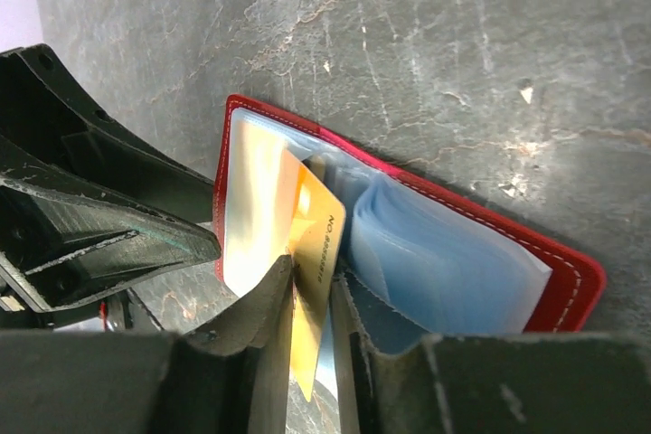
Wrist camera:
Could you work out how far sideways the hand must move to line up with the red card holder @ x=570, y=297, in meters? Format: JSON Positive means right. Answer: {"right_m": 0.062}
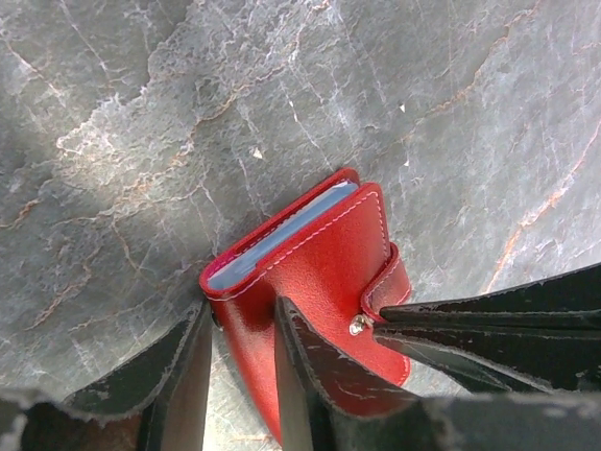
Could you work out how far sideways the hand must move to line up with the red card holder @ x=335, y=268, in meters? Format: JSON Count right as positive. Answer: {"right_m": 0.034}
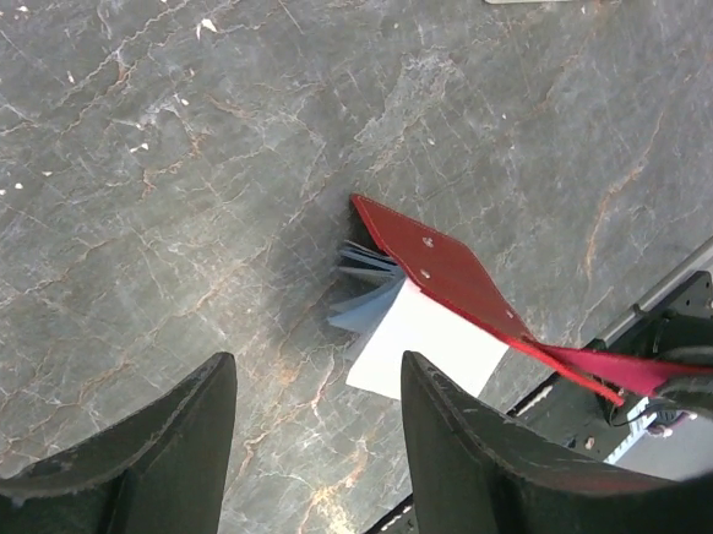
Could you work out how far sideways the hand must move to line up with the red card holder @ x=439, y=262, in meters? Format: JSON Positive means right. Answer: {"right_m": 0.070}
